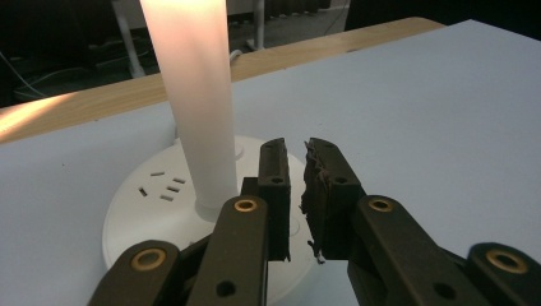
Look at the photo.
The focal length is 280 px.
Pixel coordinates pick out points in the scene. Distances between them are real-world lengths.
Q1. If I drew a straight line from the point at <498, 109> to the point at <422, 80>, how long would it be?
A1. about 8 centimetres

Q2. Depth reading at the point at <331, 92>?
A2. about 29 centimetres

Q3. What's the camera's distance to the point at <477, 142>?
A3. about 24 centimetres

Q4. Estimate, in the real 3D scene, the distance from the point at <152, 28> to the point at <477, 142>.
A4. about 27 centimetres

